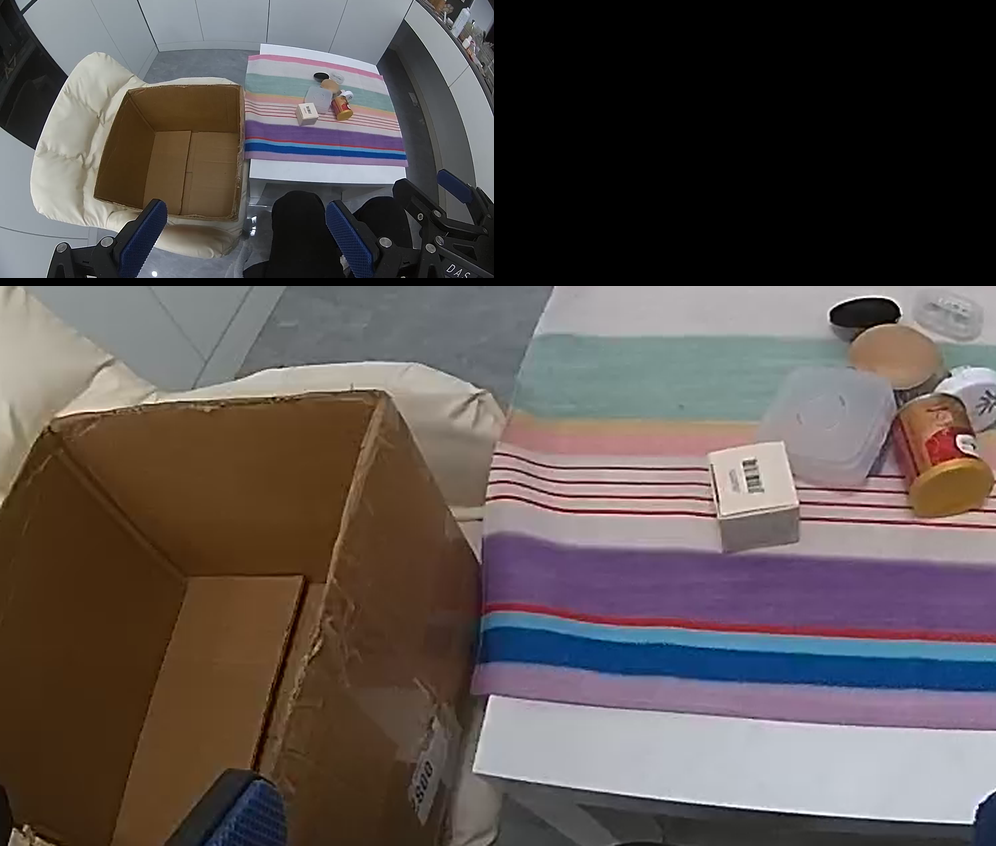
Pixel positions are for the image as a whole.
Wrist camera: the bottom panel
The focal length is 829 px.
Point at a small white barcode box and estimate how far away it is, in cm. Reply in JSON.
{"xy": [756, 497], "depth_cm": 50.8}
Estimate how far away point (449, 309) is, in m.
1.402
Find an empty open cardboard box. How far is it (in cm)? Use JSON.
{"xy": [180, 627], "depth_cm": 63.5}
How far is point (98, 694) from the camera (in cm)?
55.5
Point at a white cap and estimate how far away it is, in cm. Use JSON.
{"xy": [976, 400], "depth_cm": 52.1}
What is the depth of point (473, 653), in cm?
55.0
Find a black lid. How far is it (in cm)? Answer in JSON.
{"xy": [862, 313], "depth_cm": 60.8}
